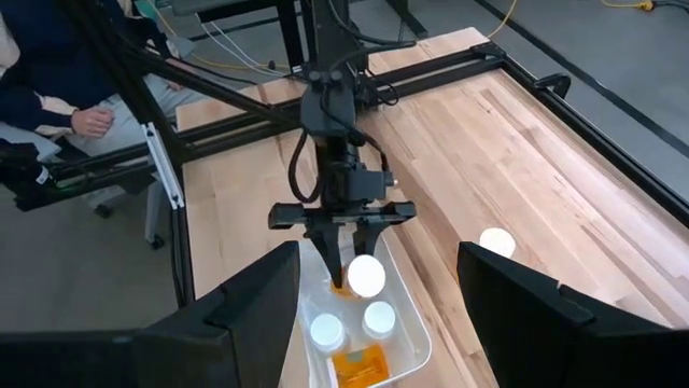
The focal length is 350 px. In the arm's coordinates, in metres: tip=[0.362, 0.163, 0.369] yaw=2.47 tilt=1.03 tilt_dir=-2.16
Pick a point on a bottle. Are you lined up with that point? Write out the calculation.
Bottle: pixel (379, 322)
Going straight down, the gripper lands: below the image
Error right in the image ~ -0.017 m
Error up in the image ~ 0.080 m
Image right, in the arm's axes = (cos(yaw), sin(yaw)) = (cos(2.47), sin(2.47)) = (-0.783, 0.622)
Image up, in the arm's axes = (-sin(yaw), cos(yaw)) = (-0.622, -0.783)
Move = error right * image right + error up * image up = -0.017 * (-0.783, 0.622) + 0.080 * (-0.622, -0.783) = (-0.036, -0.073) m
New position = tip + move = (0.362, 0.163) + (-0.036, -0.073) = (0.326, 0.090) m
Distance to move = sqrt((-0.036)**2 + (-0.073)**2) = 0.081 m
Lined up (within 0.02 m)? 0.081 >= 0.02, so no
